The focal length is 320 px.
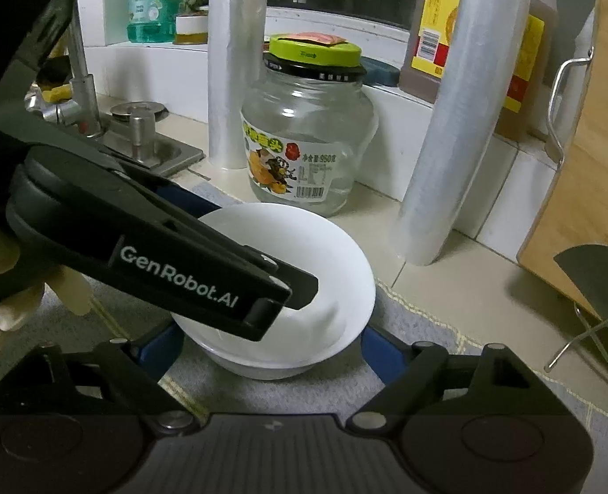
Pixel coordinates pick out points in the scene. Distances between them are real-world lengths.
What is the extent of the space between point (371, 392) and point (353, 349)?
29mm

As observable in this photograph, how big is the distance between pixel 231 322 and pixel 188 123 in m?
0.406

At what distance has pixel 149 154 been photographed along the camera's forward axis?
1.068 ft

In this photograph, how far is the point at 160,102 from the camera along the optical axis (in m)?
0.444

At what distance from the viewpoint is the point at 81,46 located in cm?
29.7

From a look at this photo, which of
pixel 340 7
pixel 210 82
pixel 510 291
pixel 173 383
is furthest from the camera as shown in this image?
pixel 340 7

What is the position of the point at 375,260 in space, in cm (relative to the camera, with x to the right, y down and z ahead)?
(5.8, 1.1, 26.1)

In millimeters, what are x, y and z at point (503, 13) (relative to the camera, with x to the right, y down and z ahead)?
(122, -135, 129)

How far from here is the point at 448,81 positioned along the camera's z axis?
17.8 centimetres

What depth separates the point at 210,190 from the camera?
0.963 feet

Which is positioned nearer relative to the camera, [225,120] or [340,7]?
[225,120]

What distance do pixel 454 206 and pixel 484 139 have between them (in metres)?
0.058

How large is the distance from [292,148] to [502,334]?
217mm

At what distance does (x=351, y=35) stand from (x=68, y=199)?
0.417 m

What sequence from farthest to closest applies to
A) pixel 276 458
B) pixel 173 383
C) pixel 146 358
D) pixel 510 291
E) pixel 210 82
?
pixel 210 82
pixel 510 291
pixel 173 383
pixel 146 358
pixel 276 458

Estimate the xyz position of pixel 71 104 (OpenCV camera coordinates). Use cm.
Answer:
(-31.1, -19.7, 33.1)

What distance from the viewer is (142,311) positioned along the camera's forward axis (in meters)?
0.189

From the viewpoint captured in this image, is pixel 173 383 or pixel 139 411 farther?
pixel 173 383

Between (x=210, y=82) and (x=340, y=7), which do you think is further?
(x=340, y=7)

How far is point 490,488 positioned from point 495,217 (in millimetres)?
297

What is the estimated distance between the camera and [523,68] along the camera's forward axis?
0.655ft

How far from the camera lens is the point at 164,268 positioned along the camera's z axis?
0.071 metres

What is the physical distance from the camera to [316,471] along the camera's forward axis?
4.3 cm
